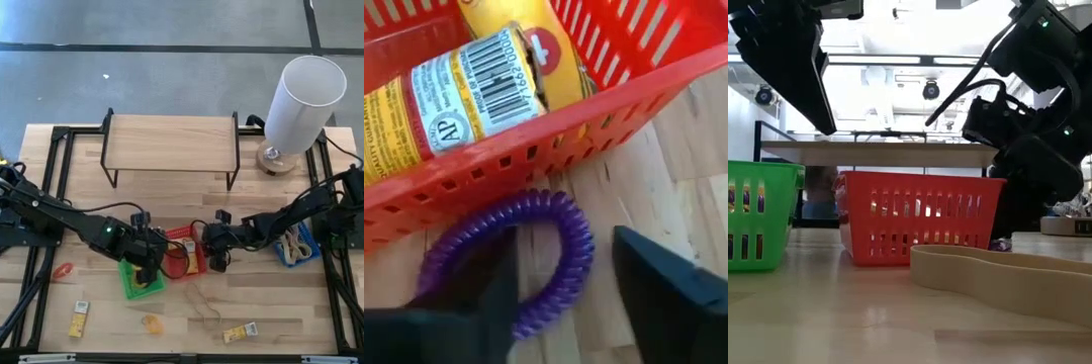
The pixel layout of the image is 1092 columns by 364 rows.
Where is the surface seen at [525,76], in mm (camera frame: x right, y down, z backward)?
(-6, -29, -89)

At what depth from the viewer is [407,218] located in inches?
3.73

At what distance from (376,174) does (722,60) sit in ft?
0.303

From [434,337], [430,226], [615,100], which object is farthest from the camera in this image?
[430,226]

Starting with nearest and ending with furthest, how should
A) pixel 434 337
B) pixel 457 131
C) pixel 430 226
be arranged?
1. pixel 434 337
2. pixel 457 131
3. pixel 430 226

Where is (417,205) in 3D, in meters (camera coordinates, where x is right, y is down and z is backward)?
(-0.034, 0.006, -0.087)

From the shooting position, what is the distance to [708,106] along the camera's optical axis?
0.138 meters

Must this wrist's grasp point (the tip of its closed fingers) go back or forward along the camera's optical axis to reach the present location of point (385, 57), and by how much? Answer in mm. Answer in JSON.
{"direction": "forward", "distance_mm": 38}

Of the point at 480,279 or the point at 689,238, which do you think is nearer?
the point at 480,279

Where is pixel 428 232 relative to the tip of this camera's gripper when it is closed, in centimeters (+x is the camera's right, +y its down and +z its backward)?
(-5.2, 0.0, -1.1)

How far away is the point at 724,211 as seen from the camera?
125mm

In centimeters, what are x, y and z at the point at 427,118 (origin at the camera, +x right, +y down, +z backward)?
(-3.3, -1.8, -9.1)

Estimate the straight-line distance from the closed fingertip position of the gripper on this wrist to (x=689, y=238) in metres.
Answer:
0.046

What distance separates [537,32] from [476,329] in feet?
0.295

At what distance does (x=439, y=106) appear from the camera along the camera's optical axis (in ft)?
0.298

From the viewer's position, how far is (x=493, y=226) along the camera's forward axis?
0.362 feet

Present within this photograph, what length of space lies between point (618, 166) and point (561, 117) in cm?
6.9

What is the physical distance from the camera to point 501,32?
9.4 centimetres

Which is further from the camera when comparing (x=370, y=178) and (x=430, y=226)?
(x=430, y=226)

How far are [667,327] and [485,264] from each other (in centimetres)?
4.3

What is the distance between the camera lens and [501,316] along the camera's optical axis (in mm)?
76

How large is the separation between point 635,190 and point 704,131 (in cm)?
4.0

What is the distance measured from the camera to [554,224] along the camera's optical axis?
12.1 cm

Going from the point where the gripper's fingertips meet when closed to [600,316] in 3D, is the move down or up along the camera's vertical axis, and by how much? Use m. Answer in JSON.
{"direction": "down", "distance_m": 0.028}

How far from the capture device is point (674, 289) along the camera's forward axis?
68mm

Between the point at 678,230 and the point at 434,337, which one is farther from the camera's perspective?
the point at 678,230

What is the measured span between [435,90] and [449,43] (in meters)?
0.071
